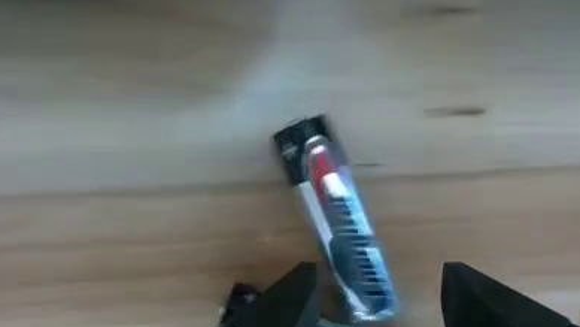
remaining fingertip advance to the silvery battery at (342,221)? Round it. Answer in a sentence.
Along the gripper's pointing direction, the silvery battery at (342,221) lies ahead of the fingertips by 0.01 meters.
Sighting down the gripper, is the silvery battery at (342,221) within 0.034 meters of that line?
Yep.
